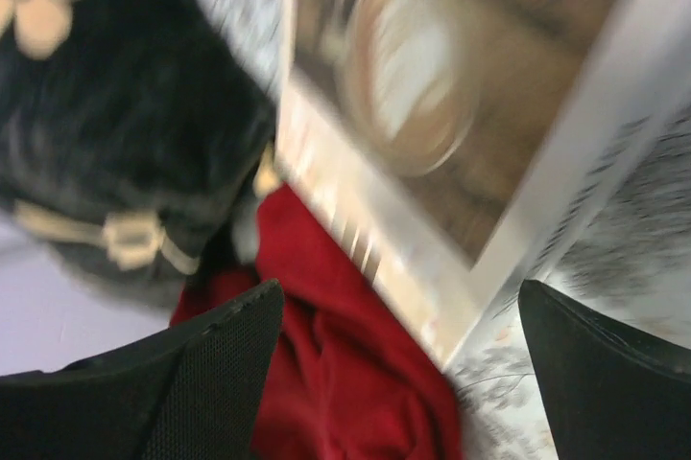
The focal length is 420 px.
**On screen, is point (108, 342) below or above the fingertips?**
Below

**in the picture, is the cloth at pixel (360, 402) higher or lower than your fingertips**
Lower

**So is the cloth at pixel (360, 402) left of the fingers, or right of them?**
Left

